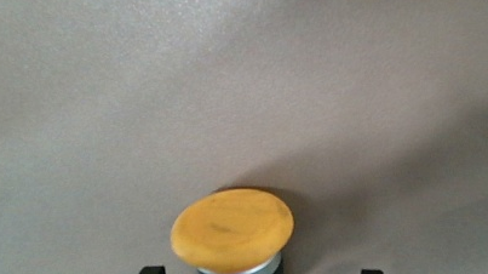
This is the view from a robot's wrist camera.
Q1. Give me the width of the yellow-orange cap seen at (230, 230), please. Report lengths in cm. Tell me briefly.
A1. About 3.8 cm, judging by the image.

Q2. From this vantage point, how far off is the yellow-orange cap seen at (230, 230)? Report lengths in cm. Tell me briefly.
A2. About 14.5 cm.

